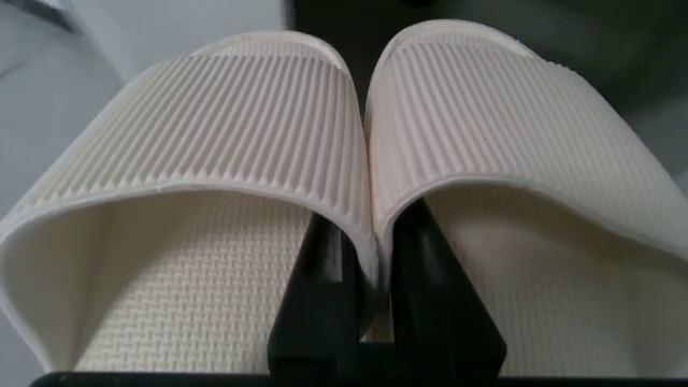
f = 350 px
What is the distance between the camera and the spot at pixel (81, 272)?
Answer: Roughly 11.7 centimeters
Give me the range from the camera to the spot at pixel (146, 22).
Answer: Roughly 33.8 centimeters
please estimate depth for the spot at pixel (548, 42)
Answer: Roughly 44.8 centimeters
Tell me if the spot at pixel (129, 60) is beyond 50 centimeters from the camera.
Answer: No
